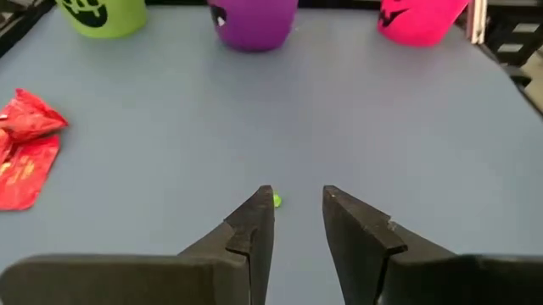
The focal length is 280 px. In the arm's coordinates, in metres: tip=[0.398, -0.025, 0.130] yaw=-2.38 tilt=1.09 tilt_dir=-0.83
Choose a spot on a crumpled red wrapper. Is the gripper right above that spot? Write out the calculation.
Crumpled red wrapper: at (25, 152)
Spot straight below the gripper: (280, 297)
Offset right in the image ≈ -0.253 m
Offset up in the image ≈ 0.123 m
Image right, in the arm's axes = (cos(yaw), sin(yaw)) = (cos(-2.38), sin(-2.38)) = (-0.724, -0.690)
Image up, in the arm's axes = (-sin(yaw), cos(yaw)) = (0.690, -0.724)
Move = offset right * image right + offset up * image up = -0.253 * (-0.724, -0.690) + 0.123 * (0.690, -0.724) = (0.268, 0.086) m
Goal = tip + move = (0.398, -0.025) + (0.268, 0.086) = (0.666, 0.061) m
Length of the move = sqrt(0.268^2 + 0.086^2) = 0.281 m
Lined up (within 0.02 m)? 0.281 >= 0.02, so no
